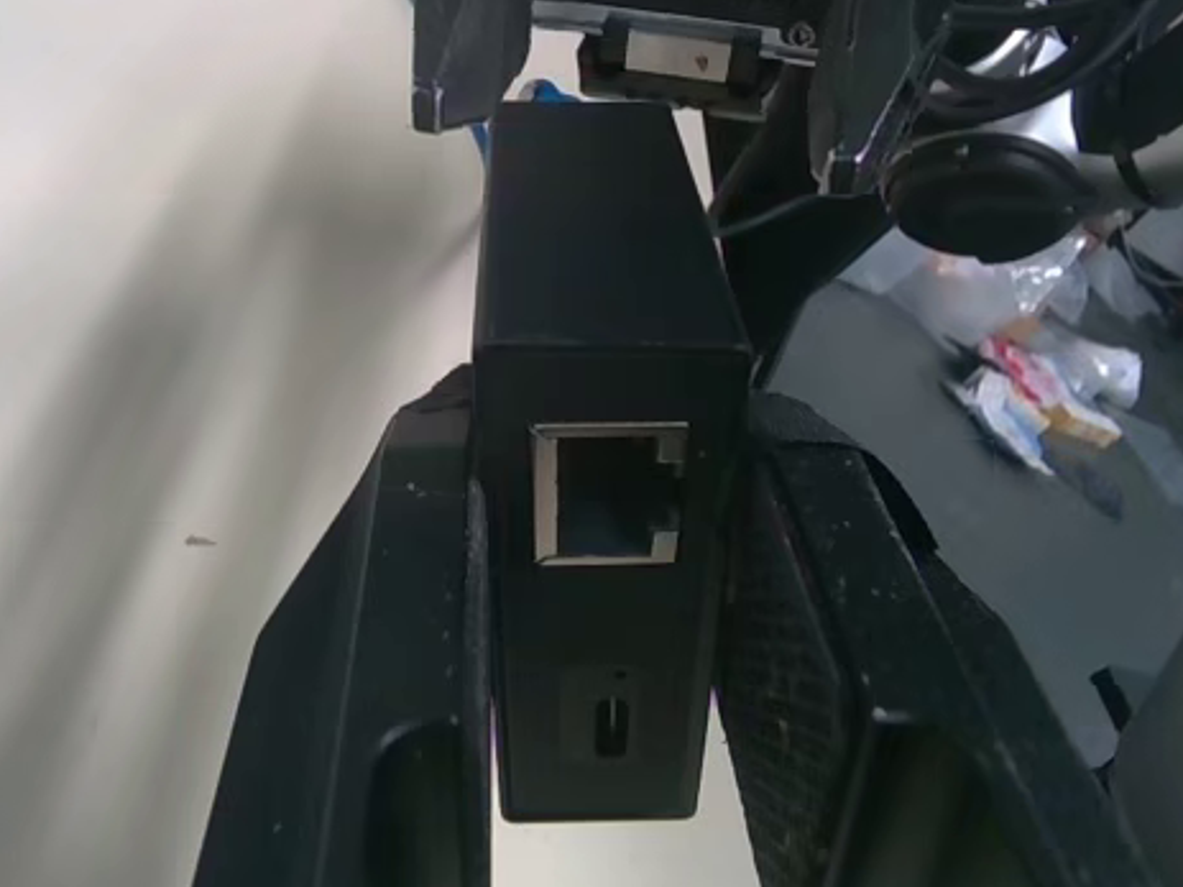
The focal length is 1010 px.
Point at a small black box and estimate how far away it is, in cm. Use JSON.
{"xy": [614, 361], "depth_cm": 7.4}
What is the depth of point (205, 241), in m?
0.333
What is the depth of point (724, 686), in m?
0.083
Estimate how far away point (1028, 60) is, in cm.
34.6
